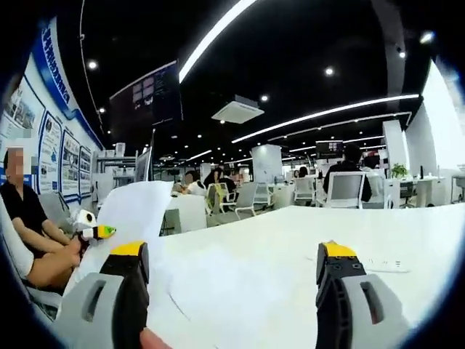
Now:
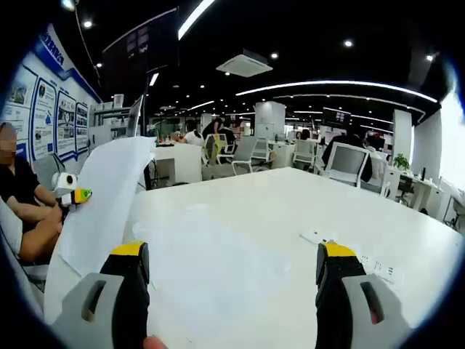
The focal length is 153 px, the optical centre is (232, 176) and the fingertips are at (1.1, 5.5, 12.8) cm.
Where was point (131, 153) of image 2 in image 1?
[152, 195]
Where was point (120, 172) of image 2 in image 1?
[143, 212]
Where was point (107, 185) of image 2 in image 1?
[132, 225]
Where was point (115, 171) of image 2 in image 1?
[140, 213]
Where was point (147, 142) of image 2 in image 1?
[167, 186]
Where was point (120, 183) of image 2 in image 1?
[146, 223]
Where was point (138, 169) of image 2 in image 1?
[161, 210]
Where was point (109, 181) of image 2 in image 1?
[132, 220]
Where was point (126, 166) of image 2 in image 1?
[148, 207]
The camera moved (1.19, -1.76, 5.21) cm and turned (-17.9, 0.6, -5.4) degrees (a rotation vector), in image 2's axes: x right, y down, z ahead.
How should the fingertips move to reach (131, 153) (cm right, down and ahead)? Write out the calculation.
Same point in image 1: (152, 195)
Lens distortion: too large to triangulate
Depth ≈ 24.8 cm
Right of the camera ≈ -19.8 cm
Down from the camera ≈ -4.6 cm
Offset = (right, down, depth) - fingertips = (-19.8, -4.6, 24.8) - (1.1, 5.5, 12.8) = (-20.9, -10.1, 12.0) cm
Is that point where the fingertips would close? no
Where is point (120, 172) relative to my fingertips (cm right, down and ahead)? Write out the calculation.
Same point in image 1: (143, 212)
Lens distortion: too large to triangulate
Depth ≈ 22.6 cm
Right of the camera ≈ -20.7 cm
Down from the camera ≈ -0.7 cm
Offset = (right, down, depth) - fingertips = (-20.7, -0.7, 22.6) - (1.1, 5.5, 12.8) = (-21.8, -6.2, 9.8) cm
Is that point where the fingertips would close? no
